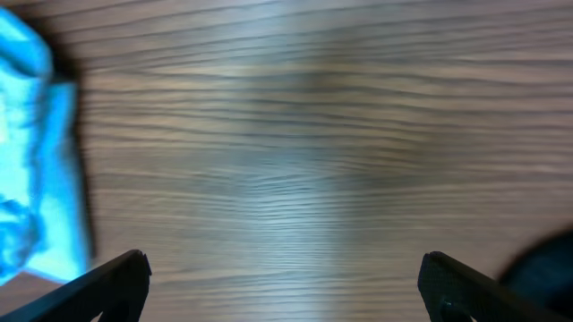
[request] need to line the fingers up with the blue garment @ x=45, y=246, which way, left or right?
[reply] Confirmed: left.
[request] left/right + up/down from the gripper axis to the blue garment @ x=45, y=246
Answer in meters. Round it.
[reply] Go 0.17 m left and 0.07 m down.
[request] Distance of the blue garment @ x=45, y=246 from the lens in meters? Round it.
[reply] Looks like 0.21 m.
